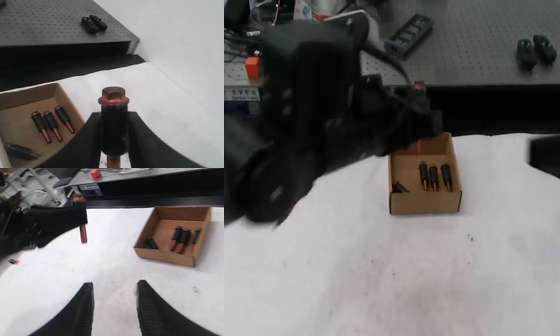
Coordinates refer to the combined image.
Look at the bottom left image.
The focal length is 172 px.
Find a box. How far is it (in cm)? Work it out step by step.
Location: (164, 257)
Opposite edges: (144, 226), (205, 237)
Span in pixels = sqrt((205 - 144)^2 + (237 - 226)^2) = 62 px
True span: about 17.2 cm
Depth = focal length * true span / span in pixels = 172 * 17.2 / 62 = 47.7 cm
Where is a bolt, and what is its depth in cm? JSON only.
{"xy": [82, 234], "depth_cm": 26.6}
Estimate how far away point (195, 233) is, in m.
0.48
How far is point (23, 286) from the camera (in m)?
0.75
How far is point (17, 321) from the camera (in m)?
0.62
